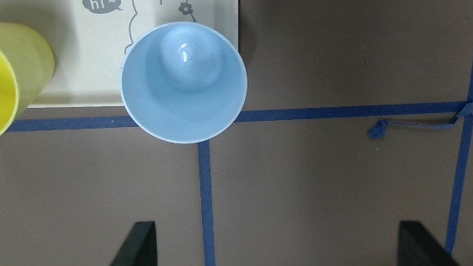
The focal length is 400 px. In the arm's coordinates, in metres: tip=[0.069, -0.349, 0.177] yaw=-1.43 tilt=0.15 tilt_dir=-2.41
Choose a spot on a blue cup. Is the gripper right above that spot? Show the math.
Blue cup: pixel (183, 74)
Going straight down, the gripper lands at: (246, 101)
Offset right in the image ≈ -0.052 m
Offset up in the image ≈ 0.027 m
Image right, in the arm's axes = (cos(yaw), sin(yaw)) = (cos(-1.43), sin(-1.43)) = (0.140, -0.990)
Image up, in the arm's axes = (-sin(yaw), cos(yaw)) = (0.990, 0.140)
Move = offset right · image right + offset up · image up = -0.052 · (0.140, -0.990) + 0.027 · (0.990, 0.140) = (0.019, 0.055) m
Goal = tip + move = (0.069, -0.349) + (0.019, 0.055) = (0.088, -0.294) m
Distance to move = √(0.019² + 0.055²) = 0.058 m
Lined up (within 0.02 m)? 0.058 ≥ 0.02, so no
